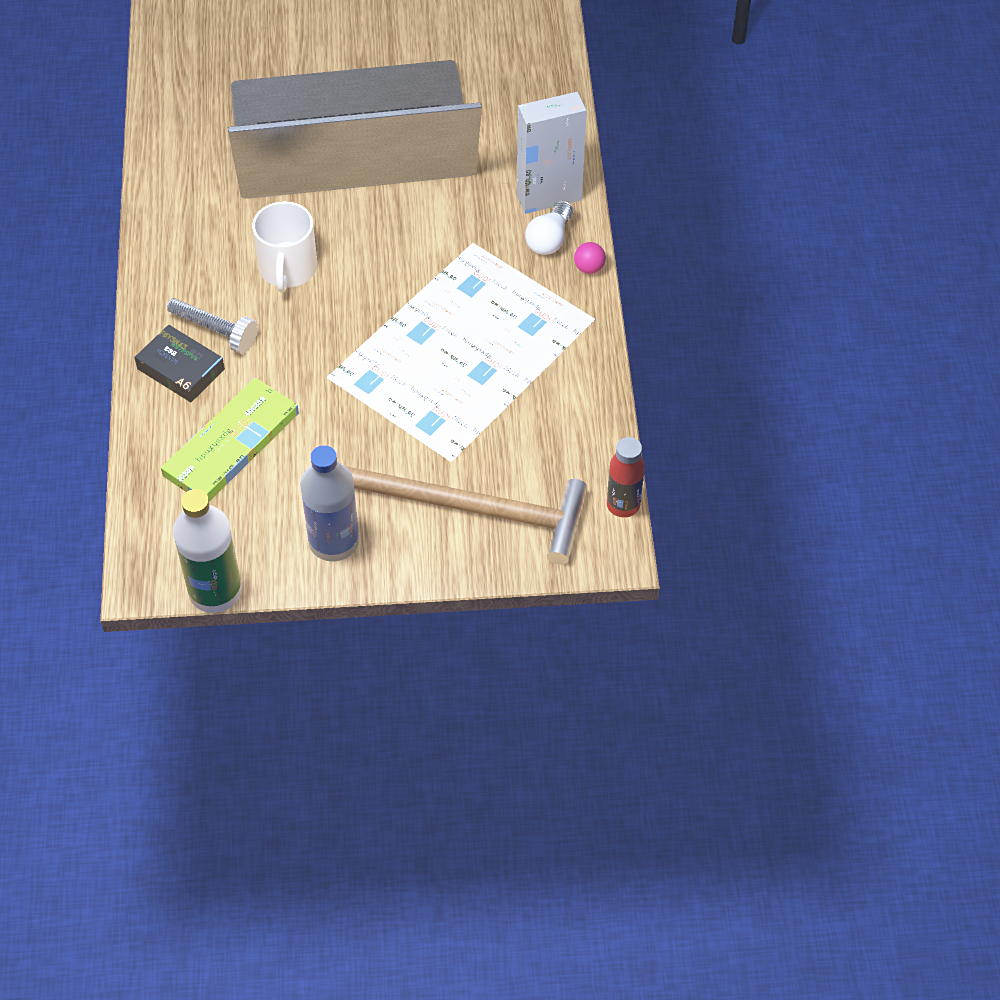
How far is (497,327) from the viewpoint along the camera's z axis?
8.472 ft

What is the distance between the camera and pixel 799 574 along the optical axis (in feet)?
10.915

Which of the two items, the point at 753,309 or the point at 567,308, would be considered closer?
the point at 567,308

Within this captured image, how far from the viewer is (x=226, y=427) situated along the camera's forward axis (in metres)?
2.466

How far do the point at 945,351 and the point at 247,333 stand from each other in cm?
156.1

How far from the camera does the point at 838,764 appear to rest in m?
3.130

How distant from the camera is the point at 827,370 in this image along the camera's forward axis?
11.710ft

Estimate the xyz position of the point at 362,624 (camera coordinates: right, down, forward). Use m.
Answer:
(-0.229, 0.208, 3.269)

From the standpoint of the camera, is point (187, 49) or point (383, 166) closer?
point (383, 166)

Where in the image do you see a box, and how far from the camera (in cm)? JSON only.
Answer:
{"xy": [550, 151], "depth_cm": 260.6}

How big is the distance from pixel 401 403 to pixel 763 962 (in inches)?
41.91

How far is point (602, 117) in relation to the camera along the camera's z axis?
3.921m

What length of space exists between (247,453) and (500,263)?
0.456m

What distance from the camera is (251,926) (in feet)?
9.761

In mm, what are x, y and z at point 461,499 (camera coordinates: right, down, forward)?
(-47, -1, 2402)

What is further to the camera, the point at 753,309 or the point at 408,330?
the point at 753,309

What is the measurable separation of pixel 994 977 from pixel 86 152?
2290 millimetres

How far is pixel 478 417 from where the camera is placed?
250.1 centimetres
